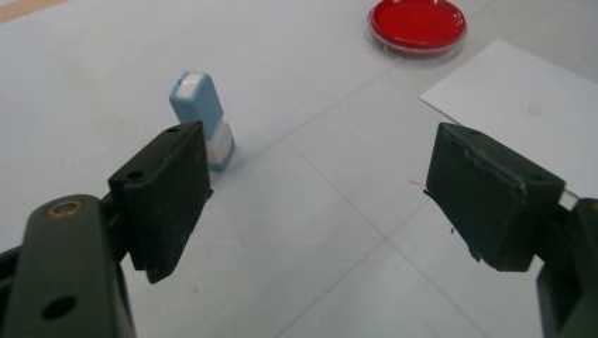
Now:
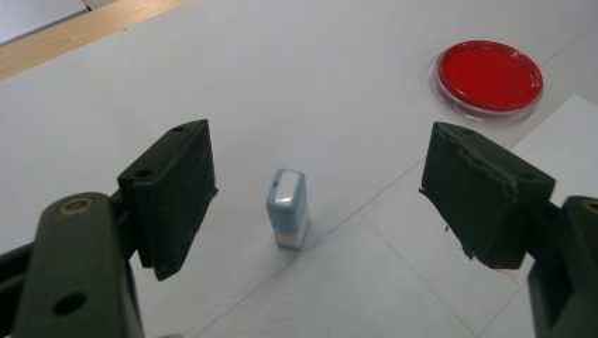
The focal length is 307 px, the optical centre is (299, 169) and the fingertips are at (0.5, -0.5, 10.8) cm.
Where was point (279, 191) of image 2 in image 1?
[183, 87]
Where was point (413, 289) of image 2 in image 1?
[331, 201]
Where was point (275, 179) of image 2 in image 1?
[180, 78]
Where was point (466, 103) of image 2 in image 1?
[398, 45]
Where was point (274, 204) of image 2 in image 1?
[177, 98]
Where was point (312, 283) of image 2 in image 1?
[232, 198]
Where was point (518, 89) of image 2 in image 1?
[444, 29]
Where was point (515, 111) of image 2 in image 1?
[443, 48]
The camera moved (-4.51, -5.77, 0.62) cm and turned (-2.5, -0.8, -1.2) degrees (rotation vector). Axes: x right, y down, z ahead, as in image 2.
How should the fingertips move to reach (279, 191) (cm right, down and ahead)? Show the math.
Match in image 1: (183, 87)
Lens distortion: small
With the camera's turn undone = (183, 87) rotated by (2.5, 0.8, 1.2) degrees = (188, 71)
Parallax in y = 71 − 191 = -120 px
Pixels from centre = 71 − 169 = -98 px
Depth = (focal length × move down − pixels from centre × move ahead) ÷ parallax = (307 × (-5.77) − (-98) × 0.62) ÷ (-120) = (-1771.39 − (-60.76)) ÷ (-120) = -1710.63 ÷ (-120) = 14.3 cm
Right of the camera = (x − centre x) × depth ÷ focal length = (279 − 299) × 14.3 ÷ 307 = -0.9 cm
Down from the camera = (y − centre y) × depth ÷ focal length = (191 − 169) × 14.3 ÷ 307 = 1.0 cm
From the fingertips = (right, down, depth) − fingertips = (-0.9, 1.0, 14.3) − (0.5, -0.5, 10.8) = (-1.4, 1.5, 3.5) cm
Between the fingers? no
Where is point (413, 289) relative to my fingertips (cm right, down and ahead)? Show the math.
Match in image 1: (331, 201)
Lens distortion: small
With the camera's turn undone = (331, 201) rotated by (2.5, 0.8, 1.2) degrees = (335, 188)
Parallax in y = 188 − 289 = -101 px
Pixels from centre = 188 − 169 = 19 px
Depth = (focal length × move down − pixels from centre × move ahead) ÷ parallax = (307 × (-5.77) − 19 × 0.62) ÷ (-101) = (-1771.39 − 11.78) ÷ (-101) = -1783.17 ÷ (-101) = 17.7 cm
Right of the camera = (x − centre x) × depth ÷ focal length = (413 − 299) × 17.7 ÷ 307 = 6.6 cm
Down from the camera = (y − centre y) × depth ÷ focal length = (289 − 169) × 17.7 ÷ 307 = 6.9 cm
From the fingertips = (right, down, depth) − fingertips = (6.6, 6.9, 17.7) − (0.5, -0.5, 10.8) = (6.1, 7.4, 6.9) cm
Between the fingers? no
